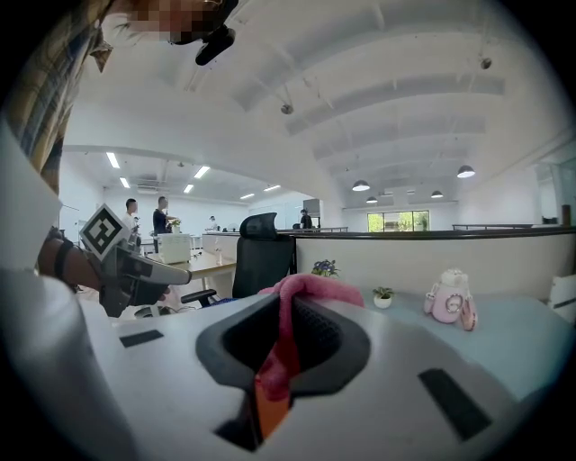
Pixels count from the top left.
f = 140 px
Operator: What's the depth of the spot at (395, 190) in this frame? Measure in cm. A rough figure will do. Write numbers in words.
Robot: Four hundred thirty-nine centimetres.
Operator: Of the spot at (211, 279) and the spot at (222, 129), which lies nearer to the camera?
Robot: The spot at (211, 279).
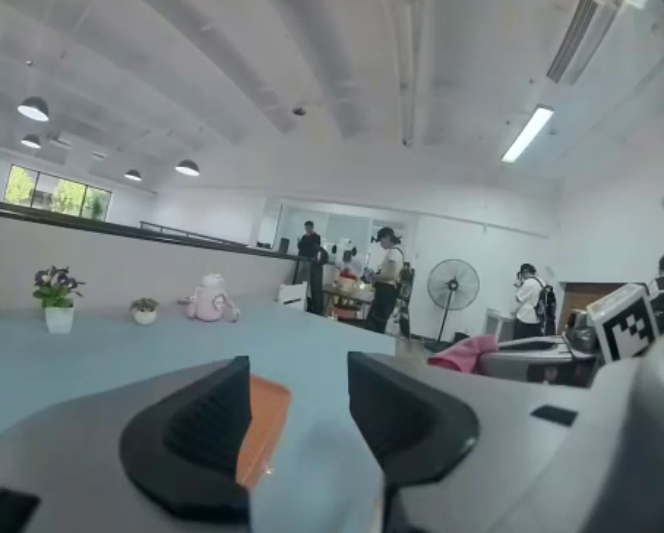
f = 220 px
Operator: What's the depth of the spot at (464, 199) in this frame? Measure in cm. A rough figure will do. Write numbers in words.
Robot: Three hundred forty-five centimetres.
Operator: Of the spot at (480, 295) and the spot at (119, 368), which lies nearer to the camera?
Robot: The spot at (119, 368).
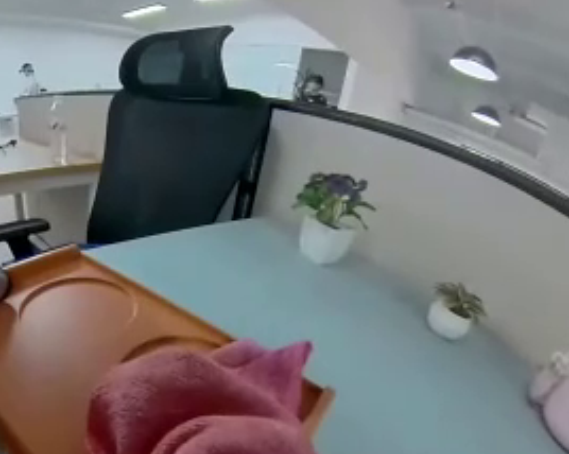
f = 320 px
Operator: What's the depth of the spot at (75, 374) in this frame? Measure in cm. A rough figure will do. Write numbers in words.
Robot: Thirteen centimetres.
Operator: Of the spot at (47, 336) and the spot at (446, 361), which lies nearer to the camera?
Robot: The spot at (47, 336).
